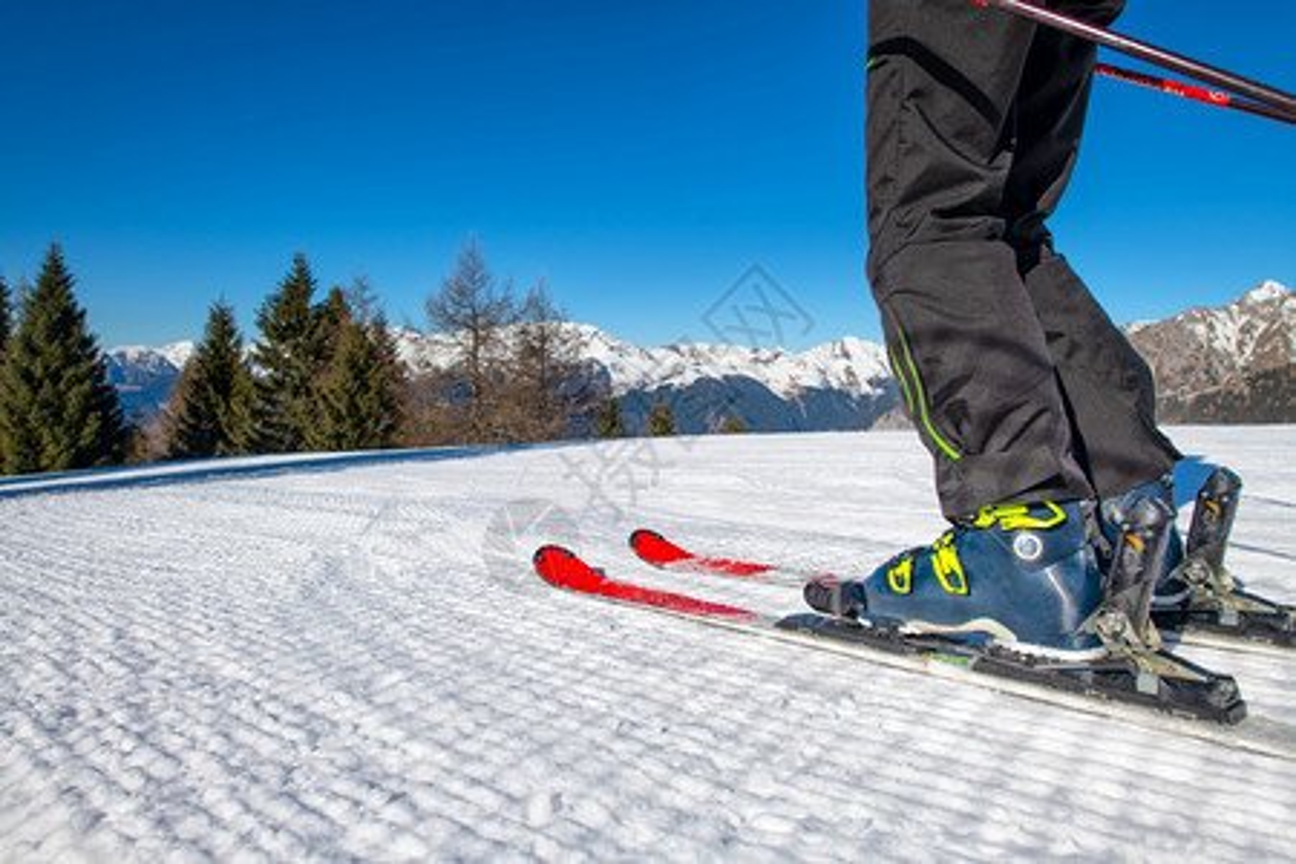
I'd like the distance from the camera to the red ski @ (626,591). In millimetres, please. Answer: Maybe 1192 millimetres.
Please report the distance between the lens and the spot at pixel (923,211). In millimetres, please. Answer: It's 1086 millimetres away.
Estimate how far from the lens the spot at pixel (1092,419) is. In millimetres, please. Answer: It's about 1162 millimetres away.
is the spot at pixel (983,444) closer than 2000 millimetres to the camera
Return a boolean. Answer: True
Estimate depth: the spot at pixel (969,188). In millimetres, please. Answer: Approximately 1081 millimetres.
Checking: how far is the red ski @ (626,591) from the spot at pixel (1092,419) (millimetres)? Answer: Just about 692 millimetres.
Based on this photo, what's the distance between the spot at pixel (969,188) and the spot at pixel (983,444) (millimetres)? Answer: 330 millimetres or so.
